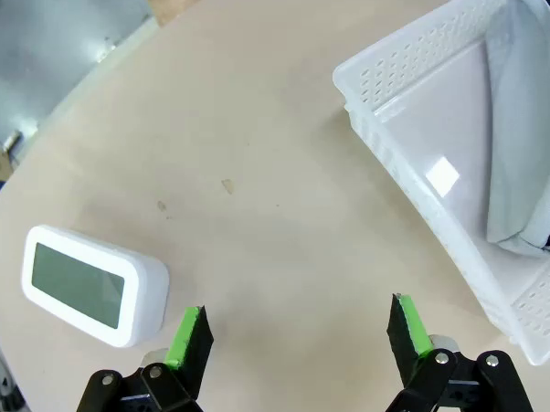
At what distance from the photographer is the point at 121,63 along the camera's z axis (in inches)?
11.95

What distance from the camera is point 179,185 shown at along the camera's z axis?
0.268 metres

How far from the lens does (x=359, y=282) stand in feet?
0.764

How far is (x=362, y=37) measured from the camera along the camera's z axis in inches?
10.23

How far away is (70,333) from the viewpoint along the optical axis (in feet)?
0.882

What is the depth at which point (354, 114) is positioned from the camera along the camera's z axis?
0.213 meters

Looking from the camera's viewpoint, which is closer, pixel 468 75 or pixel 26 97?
pixel 468 75

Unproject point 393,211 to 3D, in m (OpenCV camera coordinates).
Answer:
(0.088, 0.004, 0.236)

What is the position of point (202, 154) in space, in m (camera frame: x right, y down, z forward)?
(-0.060, -0.043, 0.269)

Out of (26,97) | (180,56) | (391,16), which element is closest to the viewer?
(391,16)

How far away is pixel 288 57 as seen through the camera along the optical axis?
26.9 cm

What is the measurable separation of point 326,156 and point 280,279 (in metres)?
0.100

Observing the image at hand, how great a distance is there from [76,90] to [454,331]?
1.516 metres

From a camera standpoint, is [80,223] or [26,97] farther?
[26,97]

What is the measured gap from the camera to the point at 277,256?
24.6 cm

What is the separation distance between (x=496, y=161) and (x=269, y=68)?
0.662 feet

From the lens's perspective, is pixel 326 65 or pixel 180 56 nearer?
pixel 326 65

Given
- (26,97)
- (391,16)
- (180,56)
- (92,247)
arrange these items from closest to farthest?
(92,247) → (391,16) → (180,56) → (26,97)

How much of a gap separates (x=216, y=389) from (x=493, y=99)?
0.330 metres

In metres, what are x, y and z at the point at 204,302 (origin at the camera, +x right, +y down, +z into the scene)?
(-0.056, 0.077, 0.251)

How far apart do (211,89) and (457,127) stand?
0.211 metres

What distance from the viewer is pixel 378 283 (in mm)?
230

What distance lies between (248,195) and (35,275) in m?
0.204
